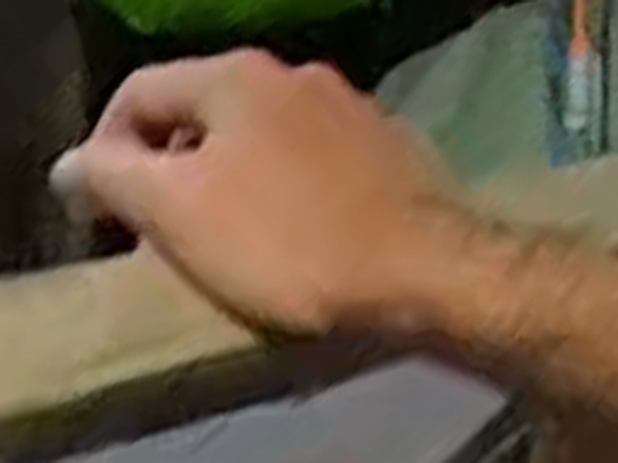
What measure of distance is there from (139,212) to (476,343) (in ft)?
0.343

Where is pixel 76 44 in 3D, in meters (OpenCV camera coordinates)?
(-0.210, -0.169, 1.622)

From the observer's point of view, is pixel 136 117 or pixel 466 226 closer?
pixel 466 226

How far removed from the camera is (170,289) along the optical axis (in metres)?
0.499

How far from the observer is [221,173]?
1.626 feet

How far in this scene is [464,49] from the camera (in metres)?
1.711

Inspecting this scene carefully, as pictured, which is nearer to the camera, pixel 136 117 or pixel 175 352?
pixel 175 352

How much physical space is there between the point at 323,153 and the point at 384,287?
0.050m

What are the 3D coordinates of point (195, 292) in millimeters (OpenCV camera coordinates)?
(-31, 17, 498)

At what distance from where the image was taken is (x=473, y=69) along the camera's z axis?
1.715 meters

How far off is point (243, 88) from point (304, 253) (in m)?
0.059

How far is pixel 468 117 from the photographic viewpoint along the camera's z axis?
1.730 m

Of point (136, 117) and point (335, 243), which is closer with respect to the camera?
point (335, 243)

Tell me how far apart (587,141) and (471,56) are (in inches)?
5.50

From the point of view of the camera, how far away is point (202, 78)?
534 mm

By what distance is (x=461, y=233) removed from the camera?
1.567 ft

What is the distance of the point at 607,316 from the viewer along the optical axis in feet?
1.424

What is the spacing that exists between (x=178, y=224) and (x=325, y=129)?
5.1 cm

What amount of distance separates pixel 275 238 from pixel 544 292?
0.262ft

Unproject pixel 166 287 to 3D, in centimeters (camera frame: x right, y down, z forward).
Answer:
(-4.0, 1.5, 50.0)

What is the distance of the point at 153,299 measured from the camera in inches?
19.50
